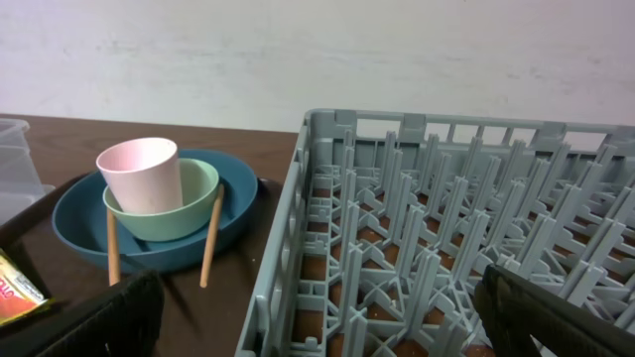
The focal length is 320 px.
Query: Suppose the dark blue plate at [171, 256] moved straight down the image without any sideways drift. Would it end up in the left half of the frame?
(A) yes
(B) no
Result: A
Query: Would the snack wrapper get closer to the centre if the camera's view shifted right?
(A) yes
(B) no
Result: B
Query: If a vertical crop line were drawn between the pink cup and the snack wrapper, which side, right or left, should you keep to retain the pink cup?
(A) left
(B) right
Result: B
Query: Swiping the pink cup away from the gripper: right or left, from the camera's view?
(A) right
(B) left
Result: B
